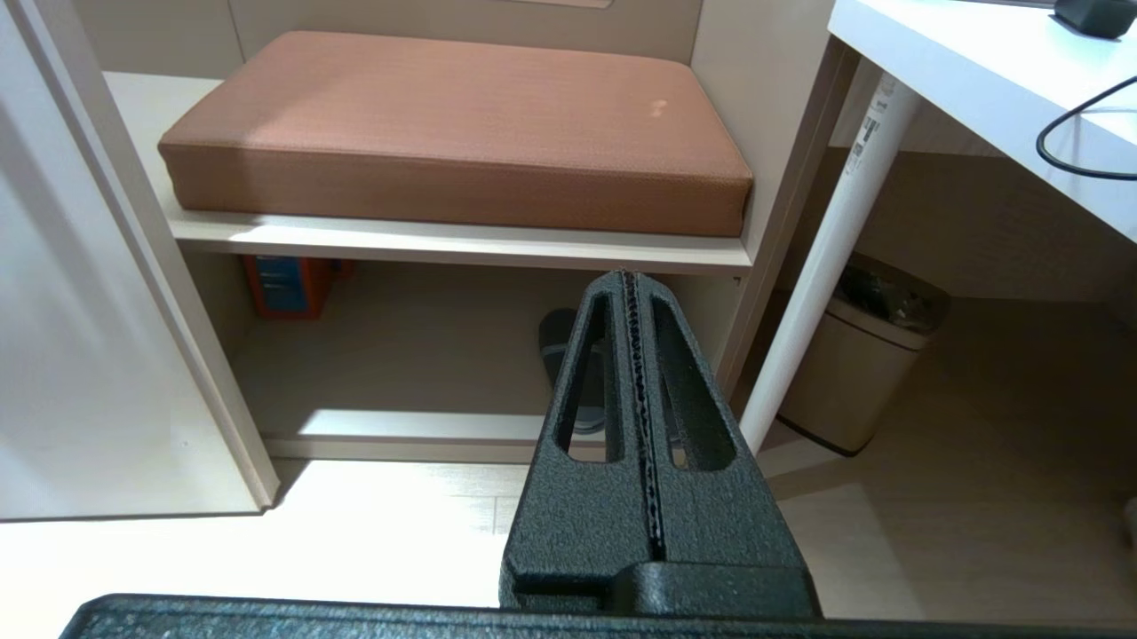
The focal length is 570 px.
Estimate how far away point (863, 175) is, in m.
0.517
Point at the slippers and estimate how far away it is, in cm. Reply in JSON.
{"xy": [554, 335], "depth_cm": 101.7}
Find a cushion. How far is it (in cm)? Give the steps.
Position in the image: (454, 124)
Edge pixels: (181, 117), (735, 146)
Apparent size = sqrt((735 - 181)**2 + (146 - 117)**2) = 555 px
Actual size ~ 65.0 cm
Depth = focal length * actual size / apparent size = 570 * 65.0 / 555 = 66.8 cm
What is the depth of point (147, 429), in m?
0.692
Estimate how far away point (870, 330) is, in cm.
83.0
